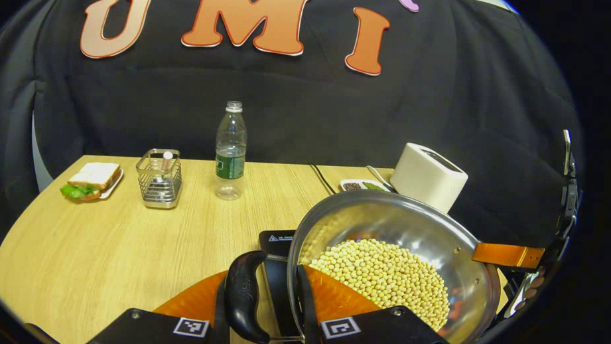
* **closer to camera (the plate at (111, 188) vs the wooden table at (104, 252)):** The wooden table.
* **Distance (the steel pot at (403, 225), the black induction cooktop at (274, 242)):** 7 in.
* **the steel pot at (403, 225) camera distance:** 10 in.
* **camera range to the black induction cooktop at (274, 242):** 11 in.
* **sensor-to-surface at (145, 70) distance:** 17 in.
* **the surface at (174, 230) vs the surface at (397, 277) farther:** The surface at (174, 230).
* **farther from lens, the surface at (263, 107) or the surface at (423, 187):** The surface at (263, 107).
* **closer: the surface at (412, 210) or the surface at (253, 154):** The surface at (412, 210).
